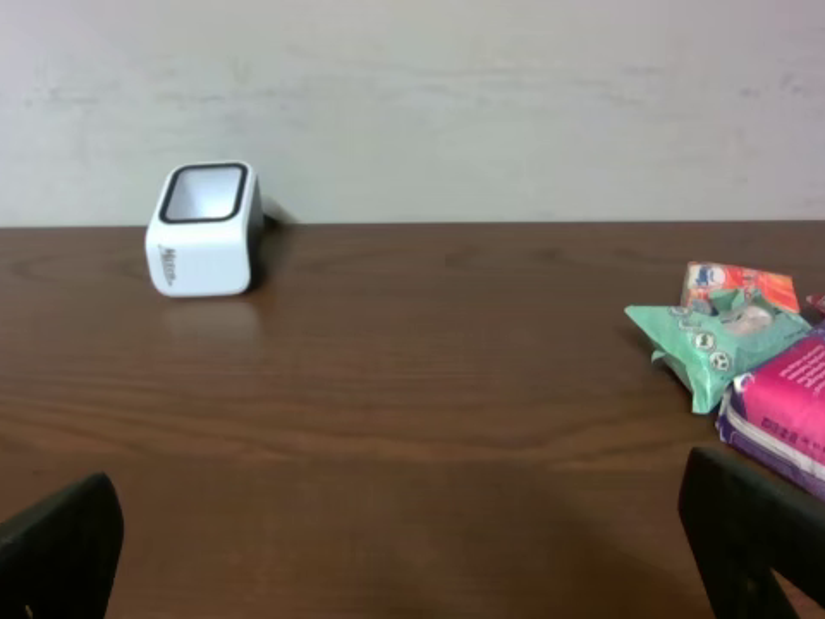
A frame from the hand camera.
Query: Quick one: depth of the teal packet at (712,346)?
a. 55.6cm b. 33.9cm
Result: b. 33.9cm
Query: Tell me whether the teal packet at (712,346) sits left of the fingers.
a. Yes b. No
Result: b. No
